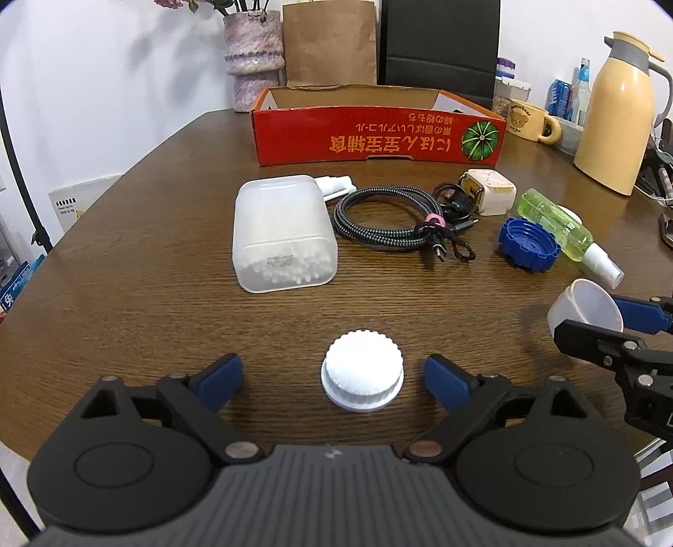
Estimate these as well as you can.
Could you tell me the width of the frosted plastic box at pixel [284, 245]? (Unit: inches)
=> 2.5in
Say which is more distant from the camera: the red cardboard box at pixel [340, 122] or the blue cap at pixel [533, 249].
=> The red cardboard box
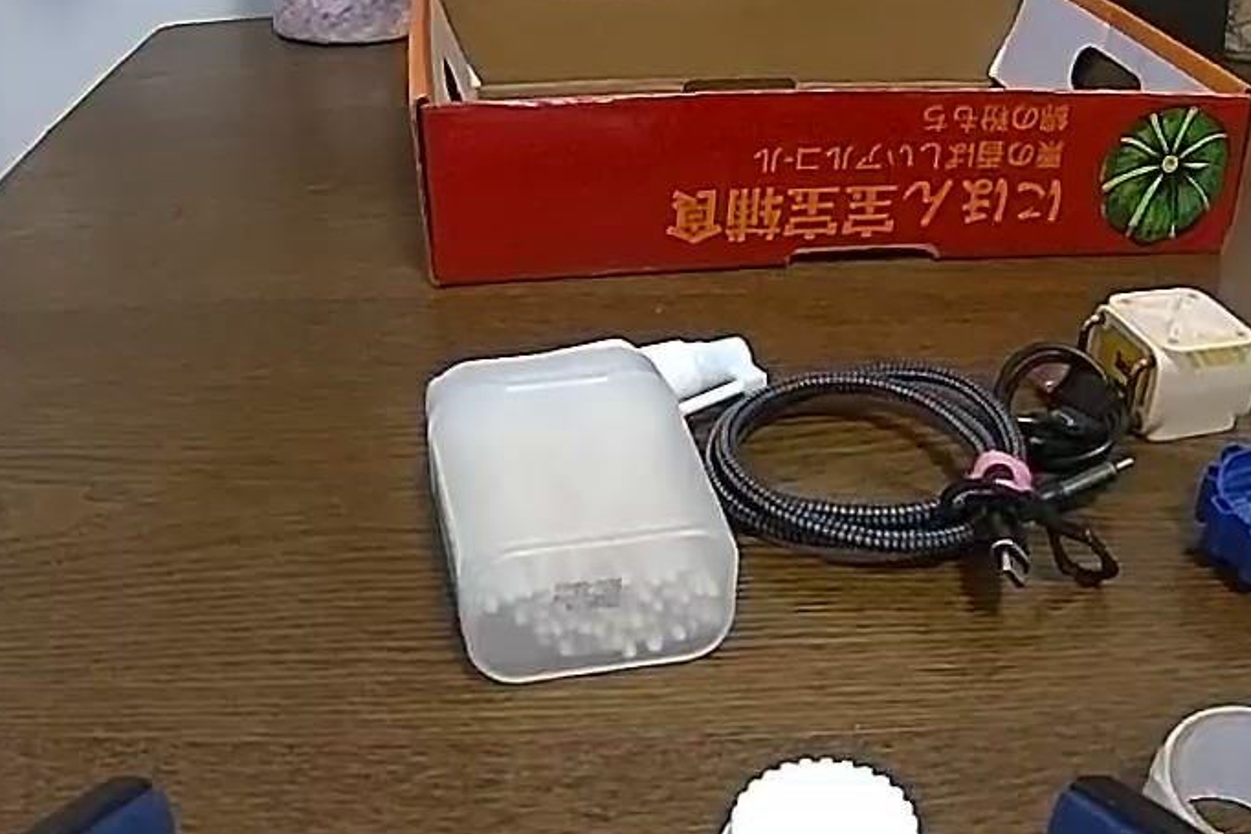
Say which is more distant from the camera: the frosted plastic box at pixel [586, 530] or the red cardboard box at pixel [688, 118].
=> The red cardboard box
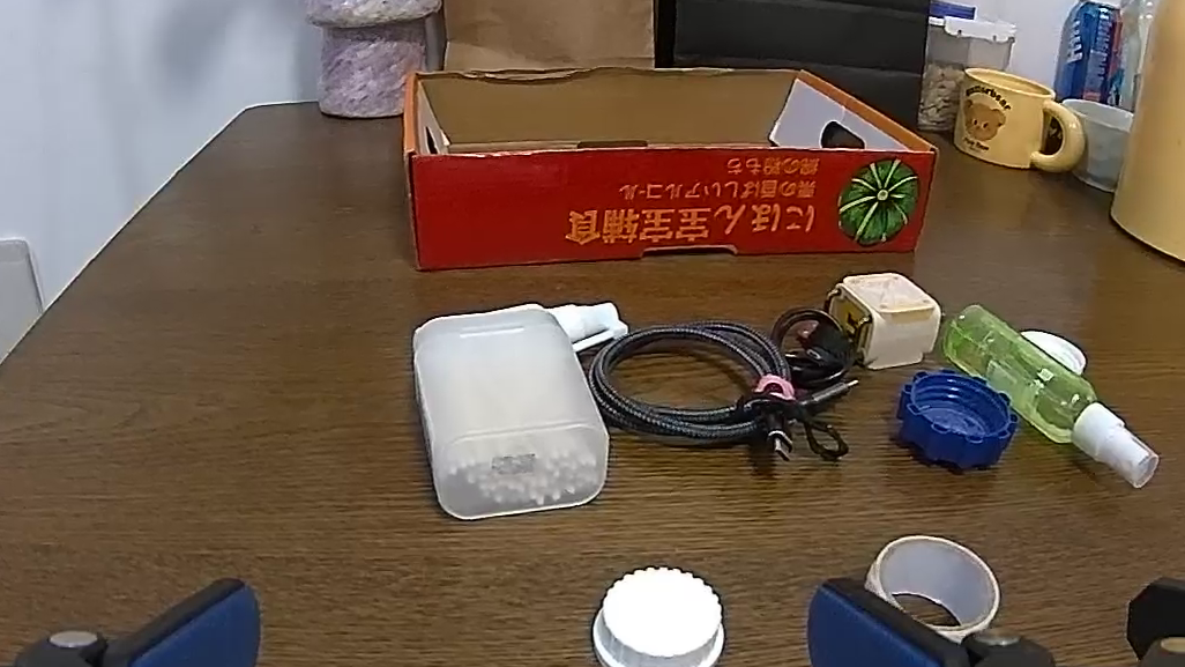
Say which is more distant from the camera: the frosted plastic box at pixel [518, 434] or the red cardboard box at pixel [608, 163].
=> The red cardboard box
